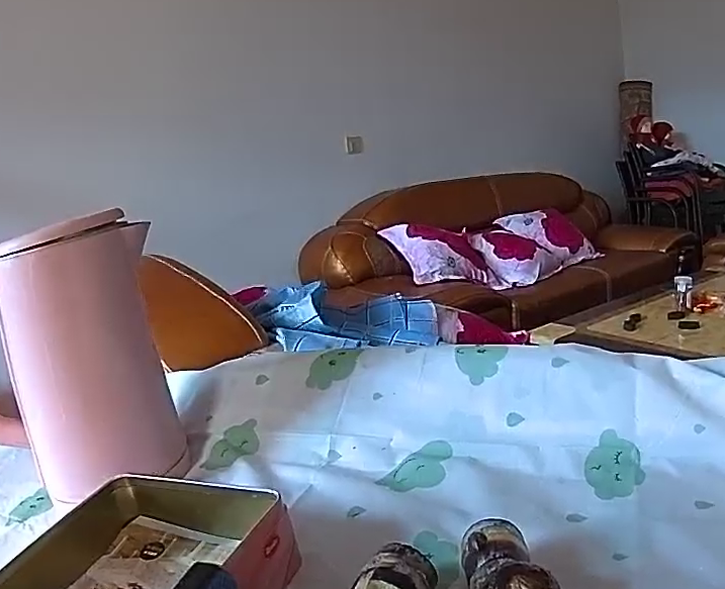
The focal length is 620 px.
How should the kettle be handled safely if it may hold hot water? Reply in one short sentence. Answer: Hold it upright by its handle and avoid touching the body.
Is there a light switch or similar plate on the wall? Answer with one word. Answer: Yes
How far away does the pink kettle seen at (68, 363) sit from the point where this was shot? Use a full sentence. Answer: Along the camera's viewing axis, the pink kettle seen at (68, 363) is 0.445 m out.
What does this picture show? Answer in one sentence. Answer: A living room with a brown sofa and patterned pillows is seen from behind a table that has a cloud-print cloth, a pink kettle and an open tin on it.
Determine the additional camera distance of the spot at pixel (451, 275) over the spot at pixel (62, 286). Use a full sentence. Answer: From the viewpoint, the spot at pixel (451, 275) is farther than the spot at pixel (62, 286) by approximately 2.132 m.
